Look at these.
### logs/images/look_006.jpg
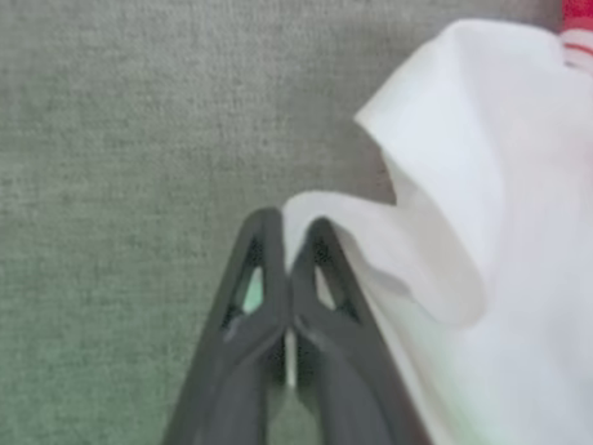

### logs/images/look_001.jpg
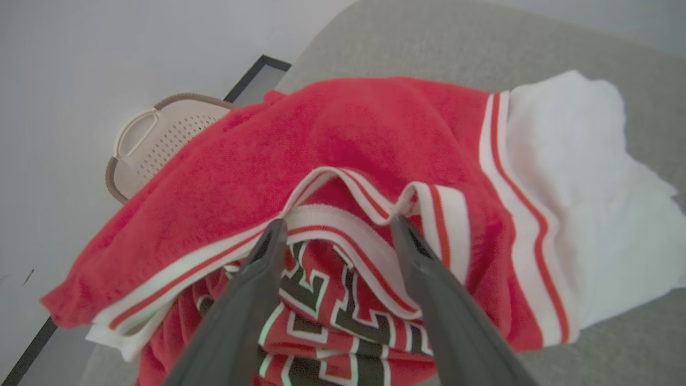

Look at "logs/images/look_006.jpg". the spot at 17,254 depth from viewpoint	4.9 inches
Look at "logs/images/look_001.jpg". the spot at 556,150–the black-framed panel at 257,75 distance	32.0 inches
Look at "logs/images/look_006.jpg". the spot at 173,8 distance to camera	5.2 inches
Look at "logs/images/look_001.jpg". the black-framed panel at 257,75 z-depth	30.8 inches
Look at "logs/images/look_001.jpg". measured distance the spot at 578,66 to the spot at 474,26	3.7 inches
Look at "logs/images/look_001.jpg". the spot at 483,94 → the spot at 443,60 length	3.4 inches
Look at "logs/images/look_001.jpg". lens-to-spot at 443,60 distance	8.7 inches
